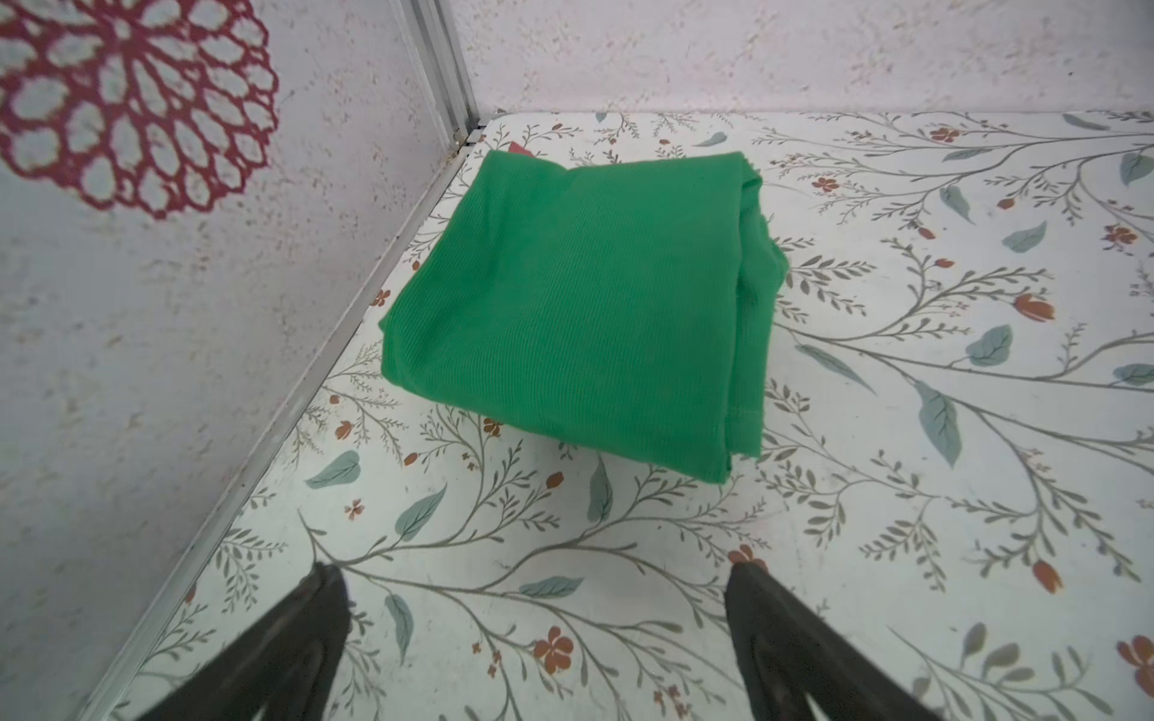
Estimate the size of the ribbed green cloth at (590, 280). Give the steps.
True size ≈ 16.3 cm
Opposite edges: (440, 238), (769, 330)
Apparent size = √((769 − 440)² + (330 − 238)²) = 342 px
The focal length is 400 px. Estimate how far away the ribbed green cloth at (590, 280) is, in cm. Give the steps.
Depth = focal length × true size ÷ apparent size = 400 × 16.3 ÷ 342 = 19.1 cm
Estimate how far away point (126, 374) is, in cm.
23.4
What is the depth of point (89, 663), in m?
0.238
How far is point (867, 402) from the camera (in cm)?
20.0
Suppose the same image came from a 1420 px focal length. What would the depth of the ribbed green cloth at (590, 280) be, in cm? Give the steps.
Depth = focal length × true size ÷ apparent size = 1420 × 16.3 ÷ 342 = 67.7 cm
